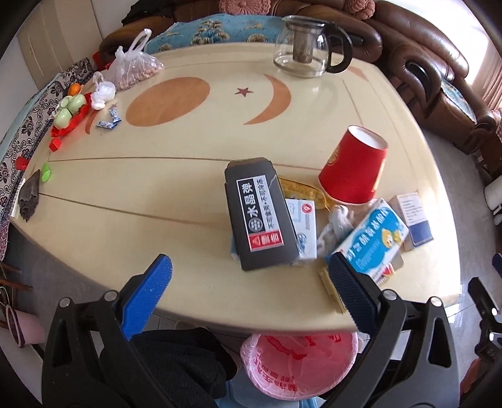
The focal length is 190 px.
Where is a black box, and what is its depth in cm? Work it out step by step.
Location: (260, 217)
Edges: (230, 218), (287, 207)
Span in the image = sqrt((287 - 230)^2 + (218 - 207)^2) = 58 px
Actual span ≈ 5.1 cm
Distance from the camera = focal length * actual span / span in the image = 190 * 5.1 / 58 = 16.7 cm
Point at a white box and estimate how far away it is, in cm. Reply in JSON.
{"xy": [303, 228], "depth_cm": 18.7}
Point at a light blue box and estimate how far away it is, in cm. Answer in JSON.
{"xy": [373, 238], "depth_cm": 18.0}
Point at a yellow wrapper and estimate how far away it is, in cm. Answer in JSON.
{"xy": [301, 191], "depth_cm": 22.4}
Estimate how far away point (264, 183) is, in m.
0.179
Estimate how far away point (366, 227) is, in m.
0.186
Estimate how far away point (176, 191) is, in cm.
25.7
